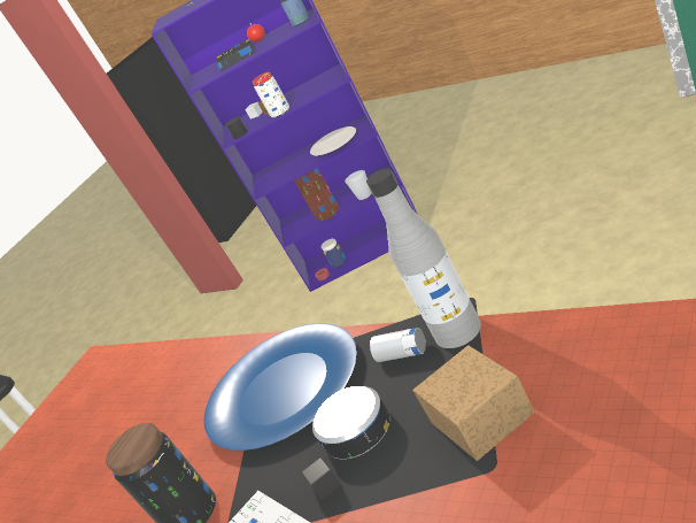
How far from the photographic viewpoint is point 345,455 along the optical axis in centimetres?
85.1

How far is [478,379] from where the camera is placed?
0.783 metres

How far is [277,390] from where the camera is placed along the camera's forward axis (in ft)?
3.348

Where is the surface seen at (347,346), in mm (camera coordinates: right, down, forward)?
(-1, 111, 1011)

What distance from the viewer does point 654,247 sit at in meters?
2.310

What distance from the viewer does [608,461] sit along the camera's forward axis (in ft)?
2.297

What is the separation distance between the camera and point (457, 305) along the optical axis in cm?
90.3

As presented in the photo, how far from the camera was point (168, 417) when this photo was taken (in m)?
1.097

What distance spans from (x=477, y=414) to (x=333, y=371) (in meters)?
0.275

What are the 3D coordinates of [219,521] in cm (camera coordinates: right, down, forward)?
(-14.5, 29.4, 87.3)

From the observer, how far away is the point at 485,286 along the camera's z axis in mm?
2541

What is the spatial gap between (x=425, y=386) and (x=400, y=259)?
14.8cm

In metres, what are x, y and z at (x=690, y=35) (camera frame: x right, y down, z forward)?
(1.034, -0.682, 2.358)

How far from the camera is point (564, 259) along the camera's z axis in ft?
8.088

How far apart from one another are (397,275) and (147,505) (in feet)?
6.730
